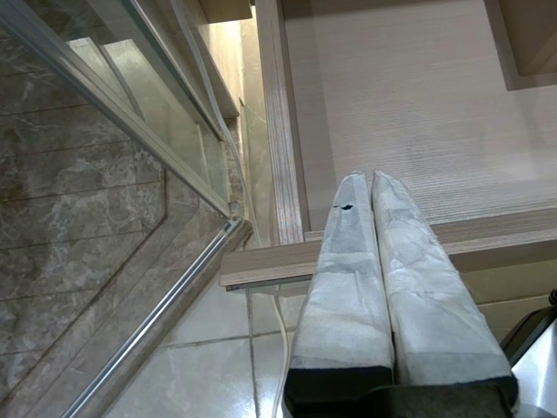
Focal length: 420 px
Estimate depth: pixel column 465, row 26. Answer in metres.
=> about 0.450 m
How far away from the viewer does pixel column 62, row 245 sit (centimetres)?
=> about 68.4 cm
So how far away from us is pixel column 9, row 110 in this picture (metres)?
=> about 0.766 m
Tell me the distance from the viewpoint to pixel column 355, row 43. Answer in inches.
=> about 18.1 in
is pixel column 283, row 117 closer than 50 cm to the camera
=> yep
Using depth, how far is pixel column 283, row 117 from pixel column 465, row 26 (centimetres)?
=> about 28.6 cm
